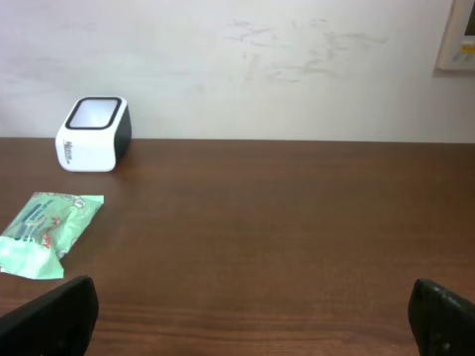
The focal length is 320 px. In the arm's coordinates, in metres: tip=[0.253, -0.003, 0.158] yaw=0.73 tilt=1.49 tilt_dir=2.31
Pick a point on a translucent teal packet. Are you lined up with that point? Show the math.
Translucent teal packet: at (40, 236)
Where the gripper would land if lowered straight down: below the picture
Gap right in the picture: about -0.209 m
Gap up in the picture: about 0.176 m
Picture right, in the arm's axes = (cos(yaw), sin(yaw)) = (cos(0.73), sin(0.73)) = (0.745, 0.667)
Picture up, in the arm's axes = (-sin(yaw), cos(yaw)) = (-0.667, 0.745)
Move = gap right * picture right + gap up * picture up = -0.209 * (0.745, 0.667) + 0.176 * (-0.667, 0.745) = (-0.273, -0.008) m
Goal = tip + move = (0.253, -0.003) + (-0.273, -0.008) = (-0.020, -0.011) m
Distance to move = sqrt((-0.273)^2 + (-0.008)^2) = 0.273 m
Lined up (within 0.02 m)? 0.273 >= 0.02, so no
